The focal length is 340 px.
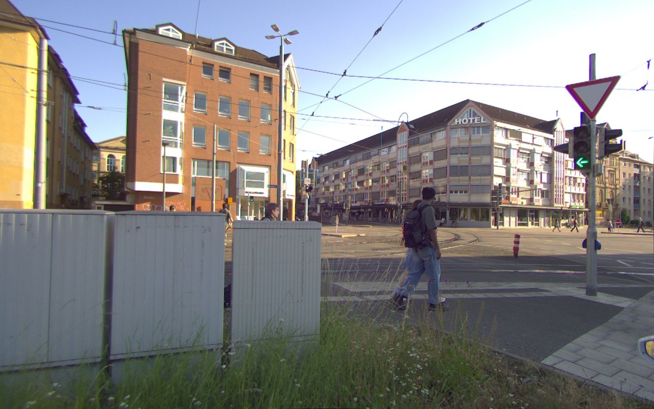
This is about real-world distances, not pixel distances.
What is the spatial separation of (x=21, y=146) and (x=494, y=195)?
54.4m

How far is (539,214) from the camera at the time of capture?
61.0 m

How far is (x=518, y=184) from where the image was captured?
57632 millimetres

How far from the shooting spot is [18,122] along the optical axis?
25.4 metres

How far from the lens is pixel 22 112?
25.5 m

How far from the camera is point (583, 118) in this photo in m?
6.56

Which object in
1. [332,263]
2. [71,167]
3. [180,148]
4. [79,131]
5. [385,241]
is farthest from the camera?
[79,131]

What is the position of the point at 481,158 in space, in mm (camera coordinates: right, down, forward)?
(24279, -7428, 53747)

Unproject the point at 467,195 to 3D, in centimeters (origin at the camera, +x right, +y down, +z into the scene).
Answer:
(2236, -175, 5430)

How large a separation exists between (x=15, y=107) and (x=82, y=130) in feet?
81.2

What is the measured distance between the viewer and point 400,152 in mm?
66441

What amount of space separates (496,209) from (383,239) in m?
38.9

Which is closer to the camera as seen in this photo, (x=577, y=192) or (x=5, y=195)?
(x=5, y=195)

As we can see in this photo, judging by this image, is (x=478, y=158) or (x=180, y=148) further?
(x=478, y=158)

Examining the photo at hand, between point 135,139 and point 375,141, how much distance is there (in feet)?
185

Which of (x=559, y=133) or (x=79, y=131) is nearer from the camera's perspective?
(x=79, y=131)

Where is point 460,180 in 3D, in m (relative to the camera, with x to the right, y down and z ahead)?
(21.33, -4.10, 54.51)

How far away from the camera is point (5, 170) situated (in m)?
25.0

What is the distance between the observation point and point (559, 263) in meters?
10.2

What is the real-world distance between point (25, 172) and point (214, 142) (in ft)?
48.5

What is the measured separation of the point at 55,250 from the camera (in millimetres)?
2389

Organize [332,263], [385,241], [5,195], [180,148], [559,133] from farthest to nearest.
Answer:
1. [559,133]
2. [180,148]
3. [5,195]
4. [385,241]
5. [332,263]

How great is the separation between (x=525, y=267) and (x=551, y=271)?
0.78 meters
